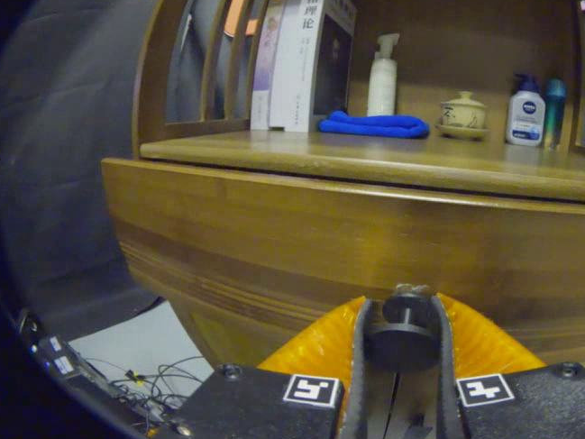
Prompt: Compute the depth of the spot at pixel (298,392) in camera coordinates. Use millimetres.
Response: 70 millimetres.

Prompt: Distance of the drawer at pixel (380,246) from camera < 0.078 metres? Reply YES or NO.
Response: NO.

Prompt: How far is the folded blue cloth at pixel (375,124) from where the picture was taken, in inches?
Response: 13.1 inches.

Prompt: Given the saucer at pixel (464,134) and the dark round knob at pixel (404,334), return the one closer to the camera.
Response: The dark round knob.

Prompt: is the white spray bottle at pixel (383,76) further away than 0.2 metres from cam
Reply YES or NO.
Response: YES.

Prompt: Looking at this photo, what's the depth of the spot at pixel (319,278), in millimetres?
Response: 170 millimetres.

